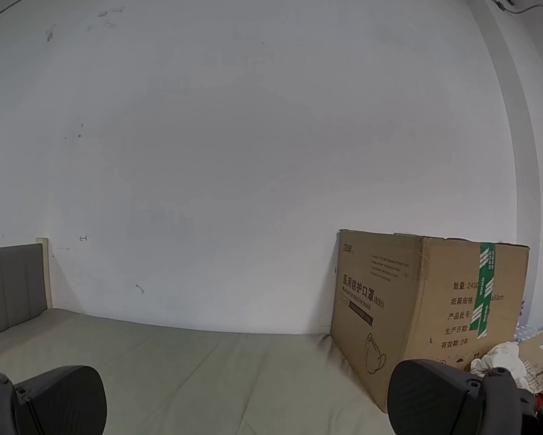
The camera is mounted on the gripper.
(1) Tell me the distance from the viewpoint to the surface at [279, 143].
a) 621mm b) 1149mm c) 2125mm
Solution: b) 1149mm
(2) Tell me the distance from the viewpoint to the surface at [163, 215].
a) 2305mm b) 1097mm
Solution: b) 1097mm
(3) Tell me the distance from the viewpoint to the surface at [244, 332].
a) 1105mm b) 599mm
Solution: a) 1105mm
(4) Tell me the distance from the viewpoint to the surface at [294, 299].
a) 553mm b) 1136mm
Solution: b) 1136mm
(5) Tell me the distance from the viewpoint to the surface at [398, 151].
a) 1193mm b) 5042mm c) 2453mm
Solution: a) 1193mm
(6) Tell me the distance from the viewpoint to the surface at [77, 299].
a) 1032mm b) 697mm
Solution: a) 1032mm
